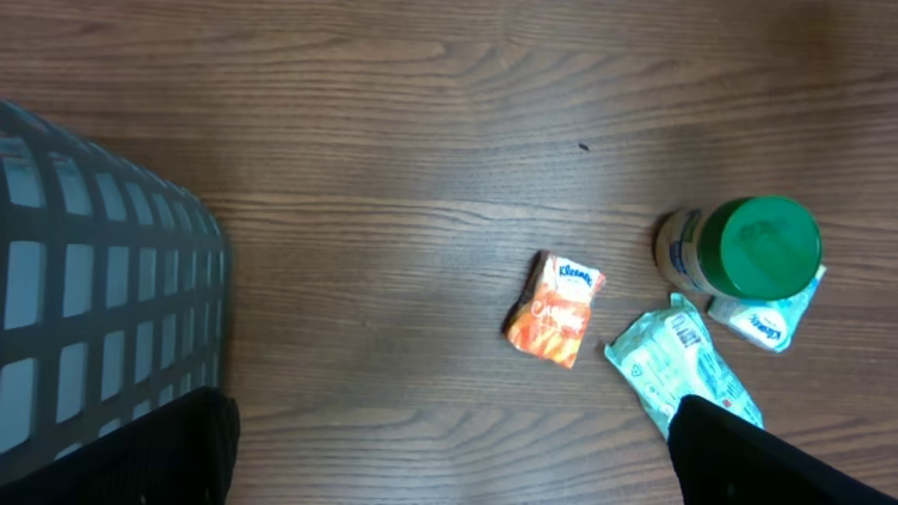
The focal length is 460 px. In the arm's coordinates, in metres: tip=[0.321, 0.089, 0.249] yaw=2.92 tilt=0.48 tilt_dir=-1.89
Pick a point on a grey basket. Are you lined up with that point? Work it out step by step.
Grey basket: at (117, 251)
Going straight down, the gripper lands at: (432, 303)
Offset right in the image ~ -0.136 m
Offset up in the image ~ 0.035 m
Image right, in the arm's axes = (cos(yaw), sin(yaw)) = (cos(2.92), sin(2.92)) = (-0.976, 0.220)
Image up, in the arm's axes = (-sin(yaw), cos(yaw)) = (-0.220, -0.976)
Move = offset right * image right + offset up * image up = -0.136 * (-0.976, 0.220) + 0.035 * (-0.220, -0.976) = (0.125, -0.064) m
Target = tip + move = (0.321, 0.089) + (0.125, -0.064) = (0.446, 0.025) m
Distance to move = sqrt(0.125**2 + (-0.064)**2) = 0.140 m
Lined up (within 0.02 m)? 0.140 >= 0.02, so no
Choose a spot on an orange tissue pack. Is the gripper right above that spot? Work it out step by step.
Orange tissue pack: at (550, 313)
Going straight down, the gripper lands at: (432, 303)
Offset right in the image ~ 0.084 m
Offset up in the image ~ -0.005 m
Image right, in the arm's axes = (cos(yaw), sin(yaw)) = (cos(2.92), sin(2.92)) = (-0.976, 0.220)
Image up, in the arm's axes = (-sin(yaw), cos(yaw)) = (-0.220, -0.976)
Move = offset right * image right + offset up * image up = 0.084 * (-0.976, 0.220) + (-0.005) * (-0.220, -0.976) = (-0.081, 0.023) m
Target = tip + move = (0.321, 0.089) + (-0.081, 0.023) = (0.240, 0.112) m
Distance to move = sqrt((-0.081)**2 + 0.023**2) = 0.084 m
Lined up (within 0.02 m)? 0.084 >= 0.02, so no
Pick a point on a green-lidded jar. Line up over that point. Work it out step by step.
Green-lidded jar: at (737, 250)
Going straight down, the gripper lands at: (432, 303)
Offset right in the image ~ 0.186 m
Offset up in the image ~ 0.041 m
Image right, in the arm's axes = (cos(yaw), sin(yaw)) = (cos(2.92), sin(2.92)) = (-0.976, 0.220)
Image up, in the arm's axes = (-sin(yaw), cos(yaw)) = (-0.220, -0.976)
Move = offset right * image right + offset up * image up = 0.186 * (-0.976, 0.220) + 0.041 * (-0.220, -0.976) = (-0.191, 0.001) m
Target = tip + move = (0.321, 0.089) + (-0.191, 0.001) = (0.130, 0.090) m
Distance to move = sqrt((-0.191)**2 + 0.001**2) = 0.191 m
Lined up before moving (within 0.02 m)? 0.191 >= 0.02, so no
